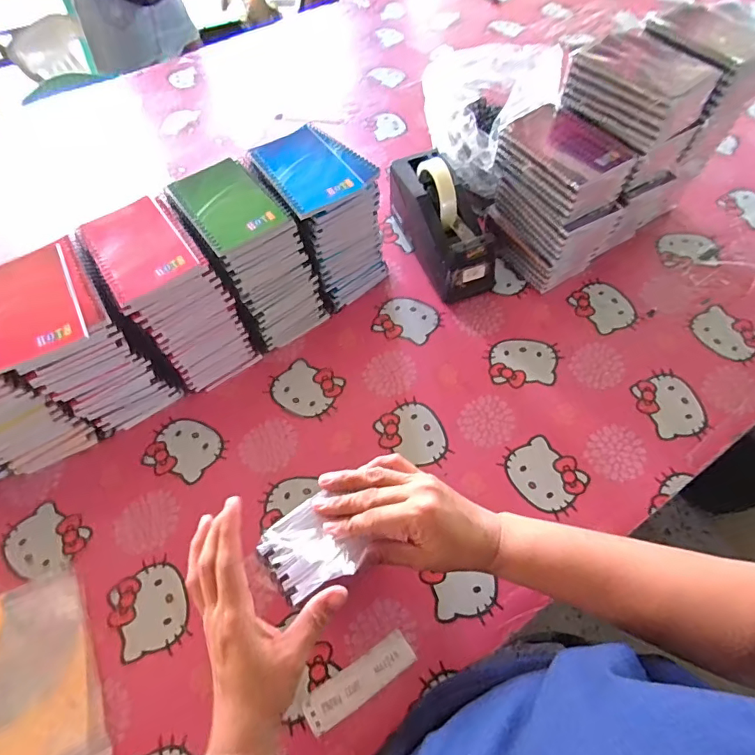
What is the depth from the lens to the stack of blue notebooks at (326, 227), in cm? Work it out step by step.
Edge pixels: (295, 130), (377, 284)
Actual span parallel to the image plane ~ 22.3 cm
Apparent span = sqrt((377 - 295)**2 + (284 - 130)**2) = 174 px
Focal length ~ 470 px
Depth = focal length * actual span / apparent span = 470 * 22.3 / 174 = 60.2 cm
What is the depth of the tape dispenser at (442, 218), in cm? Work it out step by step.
Edge pixels: (403, 158), (480, 294)
Actual span parallel to the image plane ~ 21.3 cm
Apparent span = sqrt((480 - 403)**2 + (294 - 158)**2) = 156 px
Depth = focal length * actual span / apparent span = 470 * 21.3 / 156 = 64.2 cm
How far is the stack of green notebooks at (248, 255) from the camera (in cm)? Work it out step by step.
Edge pixels: (204, 168), (303, 334)
Actual span parallel to the image plane ~ 23.6 cm
Apparent span = sqrt((303 - 204)**2 + (334 - 168)**2) = 193 px
Depth = focal length * actual span / apparent span = 470 * 23.6 / 193 = 57.5 cm
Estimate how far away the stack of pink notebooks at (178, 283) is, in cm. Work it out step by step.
Edge pixels: (114, 211), (221, 381)
Actual span parallel to the image plane ~ 23.5 cm
Apparent span = sqrt((221 - 114)**2 + (381 - 211)**2) = 201 px
Depth = focal length * actual span / apparent span = 470 * 23.5 / 201 = 55.0 cm
